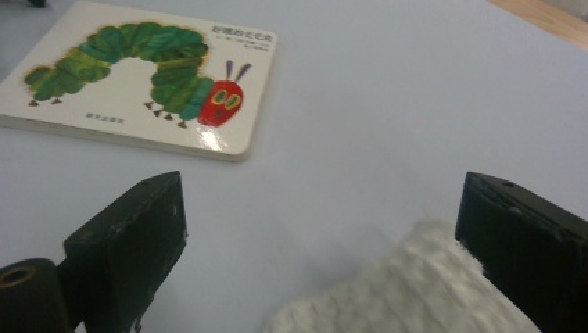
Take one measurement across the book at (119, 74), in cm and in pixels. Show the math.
Physical size ≈ 17.9 cm
Edge pixels: (22, 60), (262, 96)
Size in the image = √((262 − 22)² + (96 − 60)²) = 243 px
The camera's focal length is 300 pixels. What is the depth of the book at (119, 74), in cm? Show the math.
Distance = focal length × physical size / size in the image = 300 × 17.9 / 243 = 22.1 cm
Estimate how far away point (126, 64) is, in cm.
22.4
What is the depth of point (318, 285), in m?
0.167
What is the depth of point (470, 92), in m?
0.249
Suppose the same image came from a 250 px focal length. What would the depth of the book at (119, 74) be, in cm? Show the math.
Distance = focal length × physical size / size in the image = 250 × 17.9 / 243 = 18.4 cm
